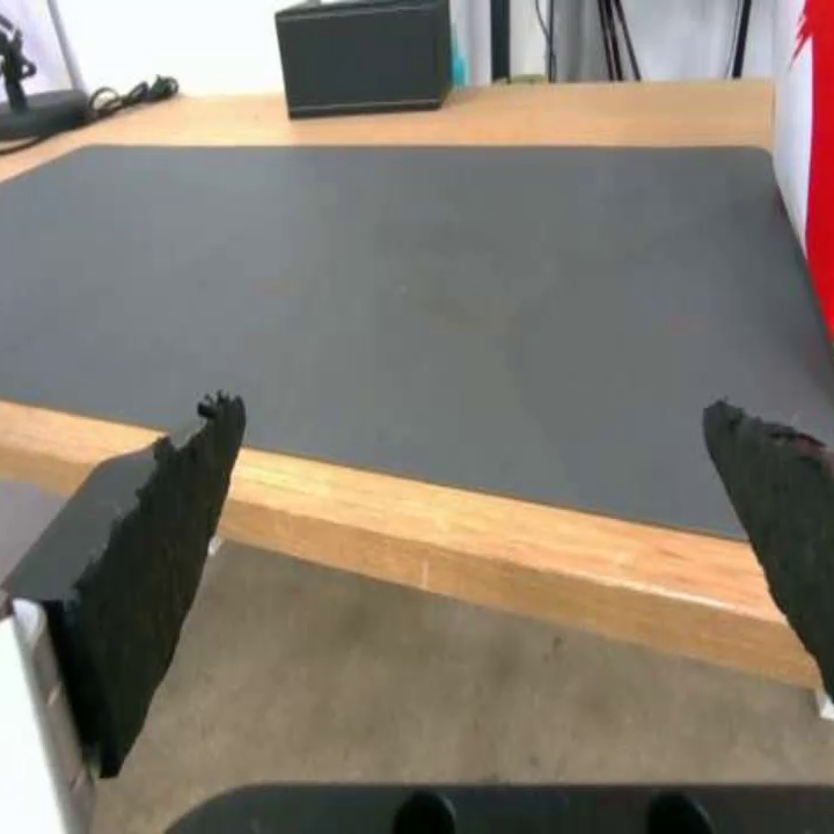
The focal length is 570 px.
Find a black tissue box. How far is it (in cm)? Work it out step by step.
Pixel: (358, 56)
Edge pixels: (282, 60), (451, 49)
Span in the image = √((451 − 282)² + (60 − 49)²) = 169 px
True span ≈ 21.1 cm
Depth = focal length × true span / span in the image = 570 × 21.1 / 169 = 71.2 cm
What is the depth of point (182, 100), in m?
0.899
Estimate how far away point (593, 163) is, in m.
0.543
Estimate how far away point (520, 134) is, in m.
0.624
